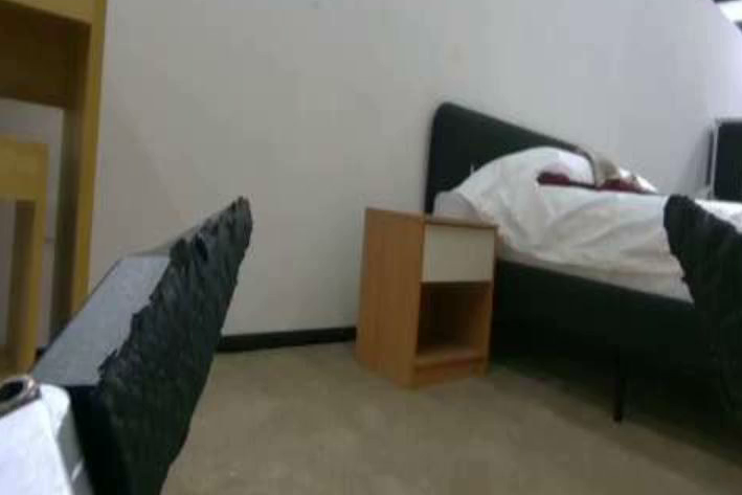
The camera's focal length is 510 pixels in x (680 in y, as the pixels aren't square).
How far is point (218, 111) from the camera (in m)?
1.759
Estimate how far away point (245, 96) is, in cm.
181.3
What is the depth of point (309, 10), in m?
1.940
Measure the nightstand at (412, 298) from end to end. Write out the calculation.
True size ≈ 48.9 cm
Endpoints: (360, 295), (491, 304)
Size in pixels = √((491 - 360)² + (304 - 295)²) = 131 px
